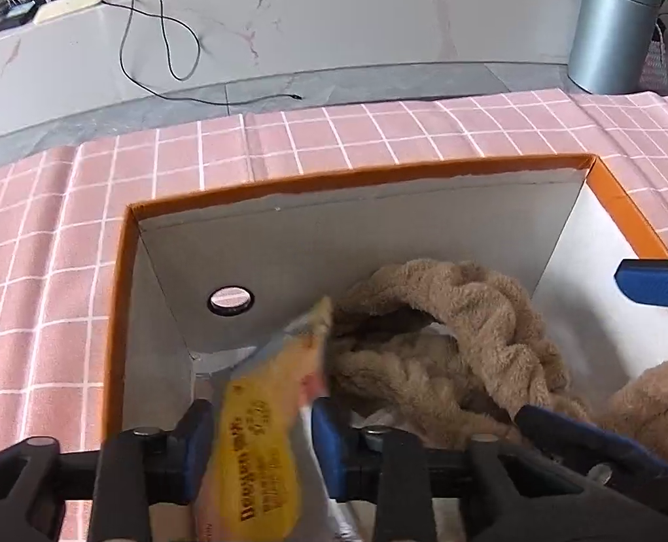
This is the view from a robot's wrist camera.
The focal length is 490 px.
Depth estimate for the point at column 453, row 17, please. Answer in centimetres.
Around 126.8 cm

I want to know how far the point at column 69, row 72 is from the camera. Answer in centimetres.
Around 112.3 cm

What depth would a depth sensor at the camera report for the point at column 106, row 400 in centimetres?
Around 12.6 cm

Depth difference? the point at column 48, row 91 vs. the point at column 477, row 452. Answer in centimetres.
Around 104.8 cm

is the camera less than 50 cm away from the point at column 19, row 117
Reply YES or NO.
NO

